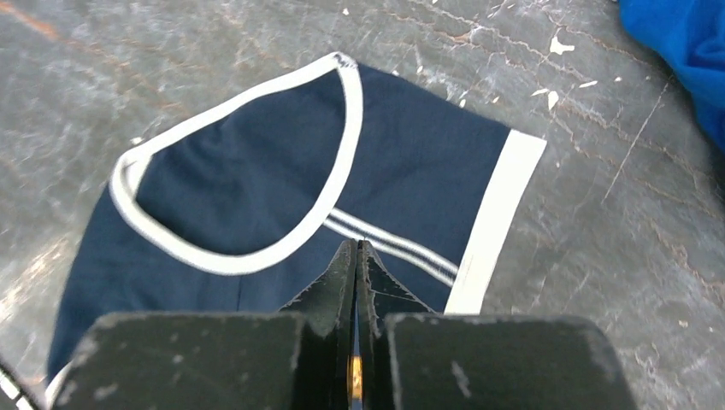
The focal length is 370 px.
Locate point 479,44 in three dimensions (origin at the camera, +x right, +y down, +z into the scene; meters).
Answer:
(0.058, -0.079, 0.181)

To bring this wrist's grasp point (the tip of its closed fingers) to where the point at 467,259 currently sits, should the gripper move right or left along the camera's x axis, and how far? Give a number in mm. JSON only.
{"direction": "right", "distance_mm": 54}

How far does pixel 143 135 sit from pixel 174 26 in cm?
6.3

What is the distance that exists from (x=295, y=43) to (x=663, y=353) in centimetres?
23.7

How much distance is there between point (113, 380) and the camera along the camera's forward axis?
0.101ft

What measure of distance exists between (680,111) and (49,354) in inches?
13.66

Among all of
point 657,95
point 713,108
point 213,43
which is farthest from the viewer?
point 213,43

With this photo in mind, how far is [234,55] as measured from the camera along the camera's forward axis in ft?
0.65

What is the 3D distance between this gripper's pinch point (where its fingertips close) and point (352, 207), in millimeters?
43

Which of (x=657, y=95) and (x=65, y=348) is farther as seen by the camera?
(x=65, y=348)

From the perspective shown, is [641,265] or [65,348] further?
[65,348]

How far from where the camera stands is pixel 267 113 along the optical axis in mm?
196

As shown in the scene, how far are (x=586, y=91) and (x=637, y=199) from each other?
57 mm

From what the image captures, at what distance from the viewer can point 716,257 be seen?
0.556 feet

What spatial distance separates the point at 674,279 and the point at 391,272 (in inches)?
5.25

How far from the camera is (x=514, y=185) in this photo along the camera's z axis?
18.1 centimetres

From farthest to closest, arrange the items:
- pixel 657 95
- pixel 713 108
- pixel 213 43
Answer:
pixel 213 43 → pixel 657 95 → pixel 713 108

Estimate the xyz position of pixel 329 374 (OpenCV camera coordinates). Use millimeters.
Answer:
(-4, 24, 52)

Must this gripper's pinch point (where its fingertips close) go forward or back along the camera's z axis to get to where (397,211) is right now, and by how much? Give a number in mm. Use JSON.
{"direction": "forward", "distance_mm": 37}

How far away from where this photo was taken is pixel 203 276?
19.8 cm

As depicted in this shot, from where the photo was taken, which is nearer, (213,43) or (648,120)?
(648,120)

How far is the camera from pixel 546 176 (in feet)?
0.59

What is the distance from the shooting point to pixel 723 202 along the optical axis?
16.8 cm

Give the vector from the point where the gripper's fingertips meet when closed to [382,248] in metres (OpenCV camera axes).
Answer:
(0.013, 0.005, 0.039)

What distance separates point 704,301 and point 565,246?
66 millimetres

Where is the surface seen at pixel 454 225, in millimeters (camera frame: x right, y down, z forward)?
(46, 10, 182)

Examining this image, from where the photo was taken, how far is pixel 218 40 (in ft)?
0.65
